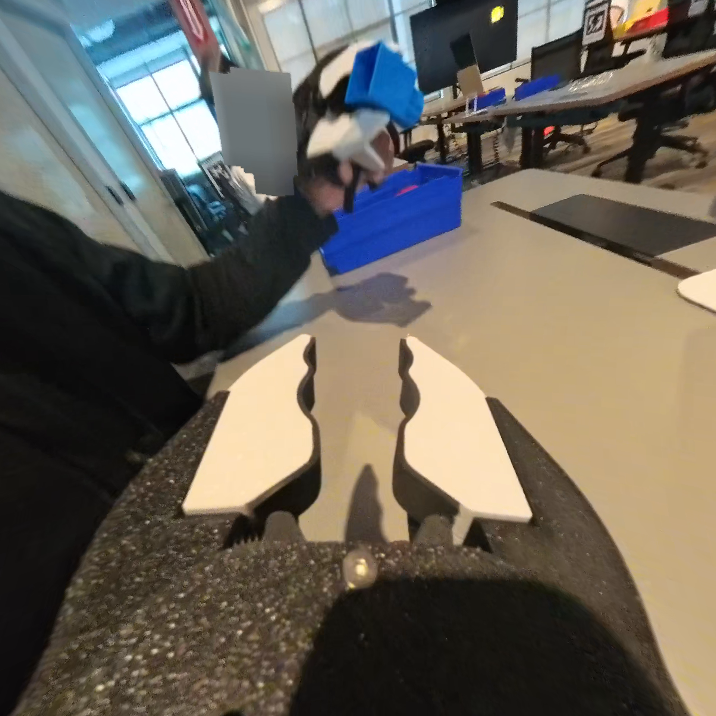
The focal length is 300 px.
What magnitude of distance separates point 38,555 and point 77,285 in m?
0.242

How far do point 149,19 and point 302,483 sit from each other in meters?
5.457

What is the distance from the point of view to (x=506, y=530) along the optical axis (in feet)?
0.189

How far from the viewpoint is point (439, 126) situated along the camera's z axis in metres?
4.354

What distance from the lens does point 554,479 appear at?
0.220ft

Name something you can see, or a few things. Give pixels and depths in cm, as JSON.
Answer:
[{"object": "dark mat", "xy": [627, 225], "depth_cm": 42.6}, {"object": "dark sleeve", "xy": [174, 279], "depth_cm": 41.4}, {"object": "blue bin", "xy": [391, 220], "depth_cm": 57.3}]

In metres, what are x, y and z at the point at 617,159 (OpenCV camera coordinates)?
(2.136, -1.633, 2.470)

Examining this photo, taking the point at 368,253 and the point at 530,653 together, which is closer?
the point at 530,653

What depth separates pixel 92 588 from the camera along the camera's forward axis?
4.9 centimetres

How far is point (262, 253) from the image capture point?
0.405 metres

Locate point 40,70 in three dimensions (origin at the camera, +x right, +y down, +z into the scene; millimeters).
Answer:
(-2496, -2261, 2361)

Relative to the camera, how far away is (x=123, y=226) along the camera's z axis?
2.692m

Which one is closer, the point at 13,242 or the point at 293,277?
the point at 13,242

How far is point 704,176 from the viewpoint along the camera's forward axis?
205.8 cm

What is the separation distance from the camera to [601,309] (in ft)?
1.050

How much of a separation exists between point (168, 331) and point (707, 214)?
0.721 metres

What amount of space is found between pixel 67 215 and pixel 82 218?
132 millimetres

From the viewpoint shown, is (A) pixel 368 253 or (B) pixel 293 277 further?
(A) pixel 368 253
